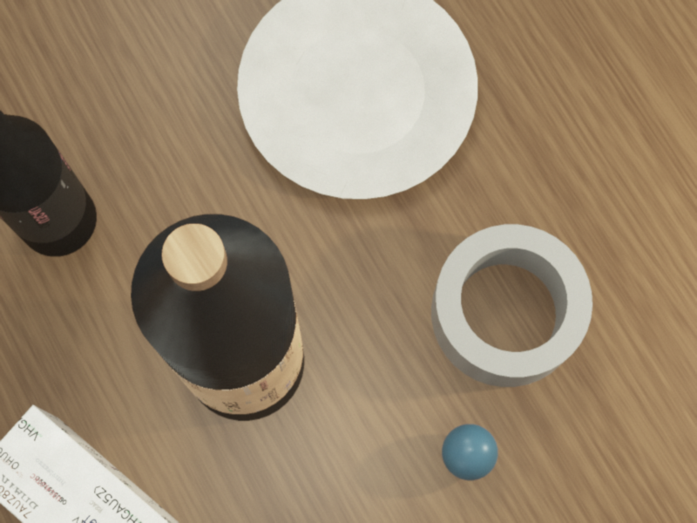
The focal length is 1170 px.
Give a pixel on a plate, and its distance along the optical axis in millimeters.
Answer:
(357, 93), 920 millimeters

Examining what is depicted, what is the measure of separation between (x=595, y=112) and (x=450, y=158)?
12.5 cm

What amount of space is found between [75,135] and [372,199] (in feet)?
0.78

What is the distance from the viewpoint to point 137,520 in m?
0.77

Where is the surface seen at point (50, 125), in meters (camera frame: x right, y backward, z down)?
(-0.232, -0.916, -0.106)

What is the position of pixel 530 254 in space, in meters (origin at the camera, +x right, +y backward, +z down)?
(0.132, -0.850, -0.005)

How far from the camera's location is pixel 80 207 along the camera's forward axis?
84.5 centimetres

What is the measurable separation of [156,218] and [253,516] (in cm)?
23.7

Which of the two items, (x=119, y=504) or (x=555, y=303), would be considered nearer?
(x=119, y=504)

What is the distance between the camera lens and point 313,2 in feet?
3.05

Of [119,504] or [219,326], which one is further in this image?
[119,504]

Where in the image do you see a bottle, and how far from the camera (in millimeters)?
[221, 314], 603 millimeters

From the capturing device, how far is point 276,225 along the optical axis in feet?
2.94

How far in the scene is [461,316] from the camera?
2.724 feet

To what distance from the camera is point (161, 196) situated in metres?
0.90

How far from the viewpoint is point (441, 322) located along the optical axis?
0.83m

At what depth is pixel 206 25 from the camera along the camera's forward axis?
3.079 ft

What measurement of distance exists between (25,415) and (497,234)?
35.1cm
